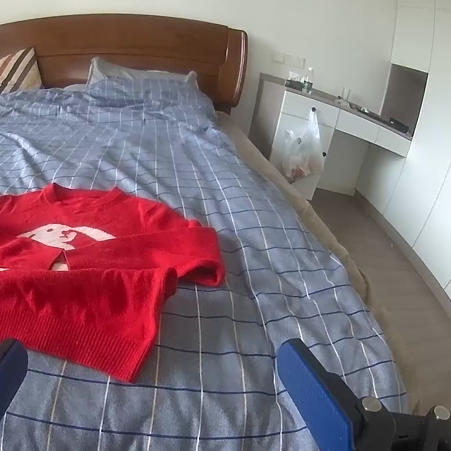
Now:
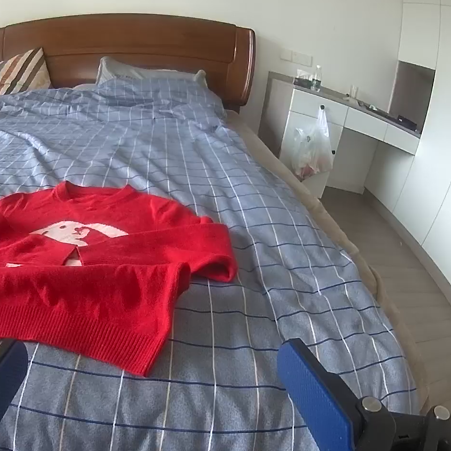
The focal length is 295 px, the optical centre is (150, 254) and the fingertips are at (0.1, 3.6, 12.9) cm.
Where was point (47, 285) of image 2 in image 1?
[33, 289]
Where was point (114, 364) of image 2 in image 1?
[100, 370]
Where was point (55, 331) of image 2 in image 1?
[42, 337]
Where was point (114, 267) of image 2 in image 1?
[101, 271]
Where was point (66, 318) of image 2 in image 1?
[53, 323]
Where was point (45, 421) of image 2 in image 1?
[32, 427]
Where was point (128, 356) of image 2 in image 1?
[114, 362]
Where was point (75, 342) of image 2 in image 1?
[61, 347]
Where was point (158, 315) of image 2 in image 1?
[145, 320]
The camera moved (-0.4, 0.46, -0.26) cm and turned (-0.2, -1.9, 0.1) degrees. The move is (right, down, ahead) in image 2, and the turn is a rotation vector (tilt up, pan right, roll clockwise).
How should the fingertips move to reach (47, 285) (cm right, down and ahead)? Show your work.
Same point in image 1: (33, 289)
Lens distortion: small
Corrected for the turn = (33, 289) rotated by (0.2, 1.9, -0.1) degrees = (44, 288)
Disparity in x = 44 − 47 = -3 px, too small to triangulate
Depth ≈ 33.6 cm
Right of the camera ≈ -12.4 cm
Down from the camera ≈ 3.7 cm
Offset = (right, down, depth) − fingertips = (-12.4, 3.7, 33.6) − (0.1, 3.6, 12.9) = (-12.5, 0.1, 20.7) cm
If I closed now, would that point be between the fingertips? no
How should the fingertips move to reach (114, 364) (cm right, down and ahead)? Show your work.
Same point in image 1: (100, 370)
Lens distortion: small
Corrected for the turn = (100, 370) rotated by (0.2, 1.9, -0.1) degrees = (110, 368)
Disparity in x = 110 − 114 = -4 px, too small to triangulate
Depth ≈ 28.7 cm
Right of the camera ≈ -3.8 cm
Down from the camera ≈ 11.3 cm
Offset = (right, down, depth) − fingertips = (-3.8, 11.3, 28.7) − (0.1, 3.6, 12.9) = (-3.9, 7.7, 15.8) cm
If I closed now, would that point be between the fingertips? no
